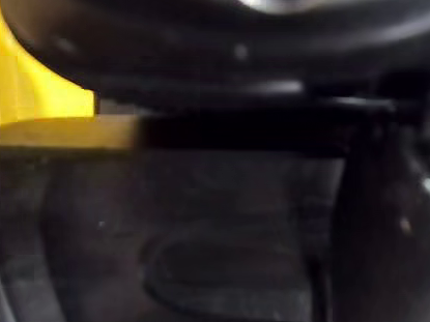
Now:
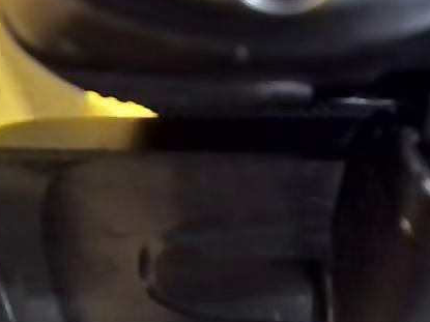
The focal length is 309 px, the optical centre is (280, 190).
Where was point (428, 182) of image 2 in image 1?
on the gripper
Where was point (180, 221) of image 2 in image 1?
moved
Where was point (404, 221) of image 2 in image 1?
on the gripper
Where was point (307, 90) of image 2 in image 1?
on the gripper
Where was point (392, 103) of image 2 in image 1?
on the gripper
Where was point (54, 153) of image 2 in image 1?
on the gripper
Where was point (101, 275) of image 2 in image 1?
moved
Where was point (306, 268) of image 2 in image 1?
moved
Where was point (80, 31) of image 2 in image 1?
on the gripper
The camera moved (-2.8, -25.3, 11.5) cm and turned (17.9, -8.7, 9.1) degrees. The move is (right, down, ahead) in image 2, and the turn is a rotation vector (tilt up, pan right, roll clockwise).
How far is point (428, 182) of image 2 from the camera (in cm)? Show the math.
Match in image 1: it moves with the camera, so can't triangulate
Depth ≈ 4.7 cm
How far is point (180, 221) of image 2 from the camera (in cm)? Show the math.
Match in image 1: it moved, so can't triangulate
Depth ≈ 10.0 cm
